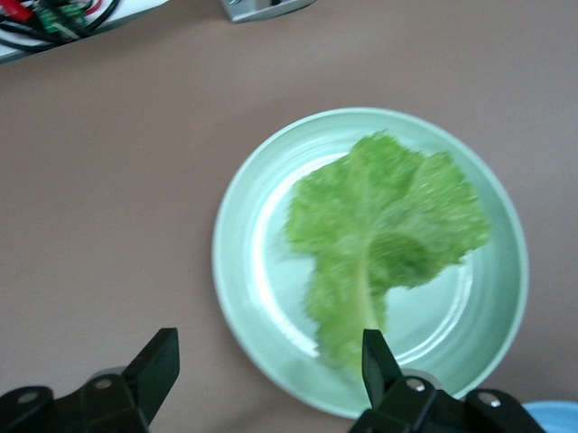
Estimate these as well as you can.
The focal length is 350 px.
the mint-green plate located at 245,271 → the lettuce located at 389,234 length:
0.096 m.
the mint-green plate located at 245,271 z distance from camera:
0.225 m.
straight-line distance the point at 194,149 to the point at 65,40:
0.147 m.
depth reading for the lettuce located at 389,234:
0.224 m.
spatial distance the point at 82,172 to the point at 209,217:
0.100 m.
